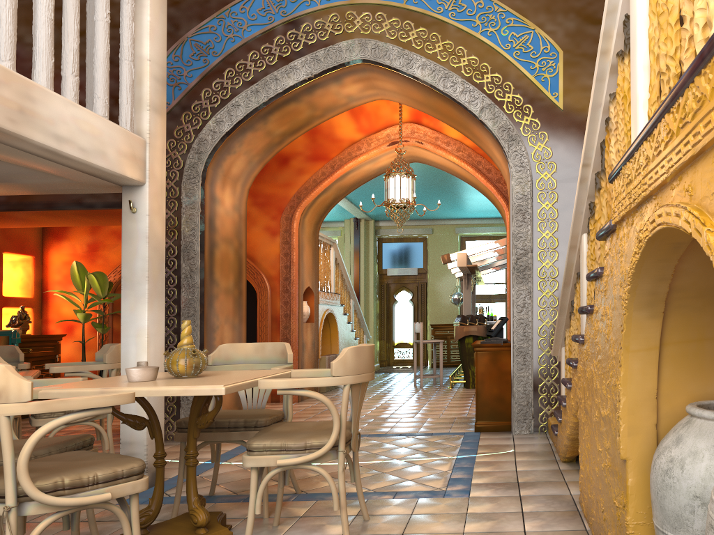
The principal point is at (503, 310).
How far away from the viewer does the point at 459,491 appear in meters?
4.54

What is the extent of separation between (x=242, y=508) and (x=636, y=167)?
3612 millimetres

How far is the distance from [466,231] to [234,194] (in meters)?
10.5

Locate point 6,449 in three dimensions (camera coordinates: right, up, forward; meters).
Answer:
(-1.97, -0.56, 2.39)

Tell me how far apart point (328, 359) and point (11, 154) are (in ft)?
26.2

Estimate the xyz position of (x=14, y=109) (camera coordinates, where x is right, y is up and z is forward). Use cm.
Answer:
(-290, 119, 352)

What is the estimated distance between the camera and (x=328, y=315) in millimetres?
12280

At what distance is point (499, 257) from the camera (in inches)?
543

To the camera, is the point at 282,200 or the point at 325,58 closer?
the point at 325,58

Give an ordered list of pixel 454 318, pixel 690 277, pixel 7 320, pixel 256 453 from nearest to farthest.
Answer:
pixel 690 277
pixel 256 453
pixel 7 320
pixel 454 318

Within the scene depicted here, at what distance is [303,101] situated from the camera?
289 inches

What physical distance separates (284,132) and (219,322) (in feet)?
8.51

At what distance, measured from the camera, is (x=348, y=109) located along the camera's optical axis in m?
8.10

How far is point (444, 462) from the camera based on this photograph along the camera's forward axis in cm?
548

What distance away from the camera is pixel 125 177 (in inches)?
180

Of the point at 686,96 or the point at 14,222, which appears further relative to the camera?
the point at 14,222

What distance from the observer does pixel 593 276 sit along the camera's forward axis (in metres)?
3.29

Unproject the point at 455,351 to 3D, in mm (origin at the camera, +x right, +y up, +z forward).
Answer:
(-1279, -1210, 17333)

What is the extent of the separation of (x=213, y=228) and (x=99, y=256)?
4.54 m

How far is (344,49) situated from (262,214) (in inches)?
166

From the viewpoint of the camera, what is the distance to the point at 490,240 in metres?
18.1

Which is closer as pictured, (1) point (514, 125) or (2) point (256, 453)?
(2) point (256, 453)

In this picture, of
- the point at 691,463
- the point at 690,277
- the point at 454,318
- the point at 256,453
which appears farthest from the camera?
the point at 454,318
